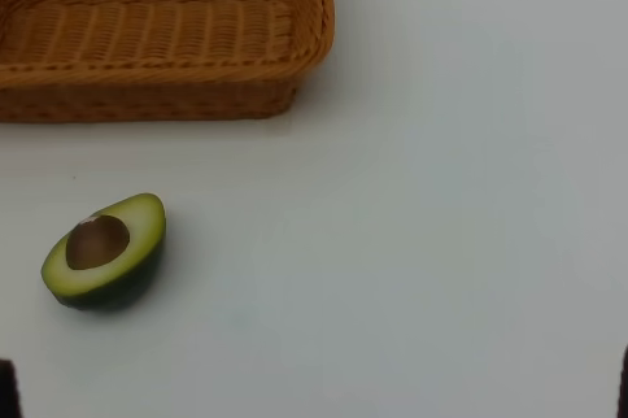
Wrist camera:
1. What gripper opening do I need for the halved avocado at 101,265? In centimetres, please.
7.2 cm
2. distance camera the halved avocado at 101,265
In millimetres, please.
432 mm
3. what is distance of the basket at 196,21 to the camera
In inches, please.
25.3 in
